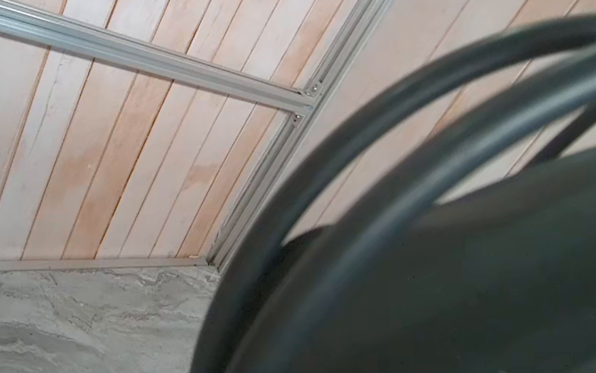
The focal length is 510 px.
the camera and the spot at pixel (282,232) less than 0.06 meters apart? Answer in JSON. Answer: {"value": false}
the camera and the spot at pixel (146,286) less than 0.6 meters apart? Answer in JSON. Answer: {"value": false}
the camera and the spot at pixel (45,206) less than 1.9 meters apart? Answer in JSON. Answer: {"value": true}
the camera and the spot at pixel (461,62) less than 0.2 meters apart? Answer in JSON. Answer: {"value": true}
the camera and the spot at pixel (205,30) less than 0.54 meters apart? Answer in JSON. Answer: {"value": false}
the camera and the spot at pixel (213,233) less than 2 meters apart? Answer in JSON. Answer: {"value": true}
